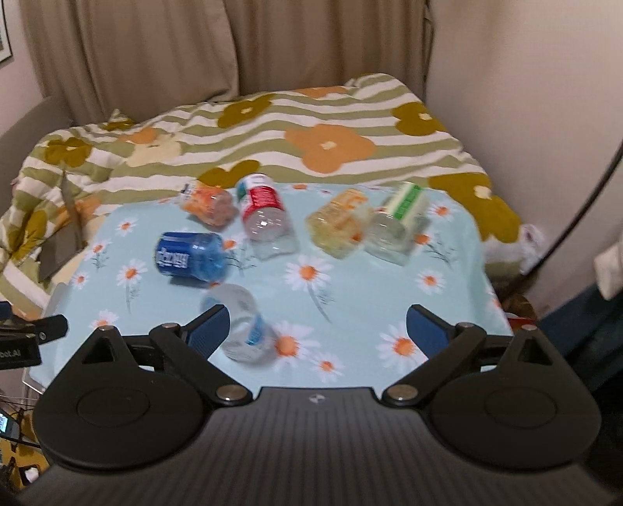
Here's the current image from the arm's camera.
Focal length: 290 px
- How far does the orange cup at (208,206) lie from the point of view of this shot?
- 0.413m or so.
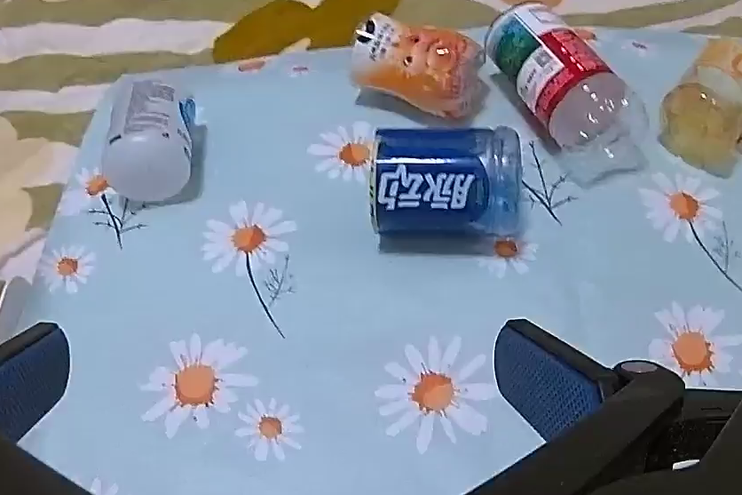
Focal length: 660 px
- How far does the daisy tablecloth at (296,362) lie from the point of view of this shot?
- 0.359m or so.
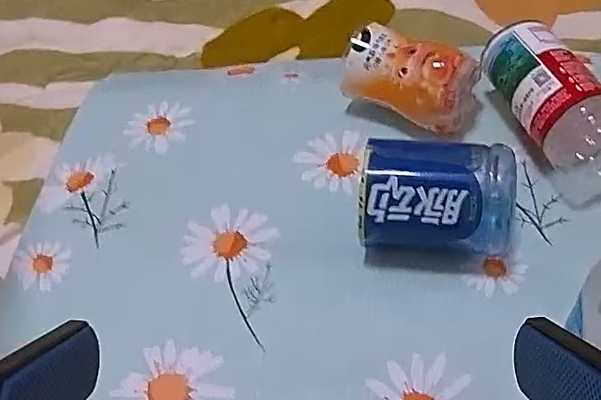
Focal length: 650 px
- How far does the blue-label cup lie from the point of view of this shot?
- 0.339m or so.
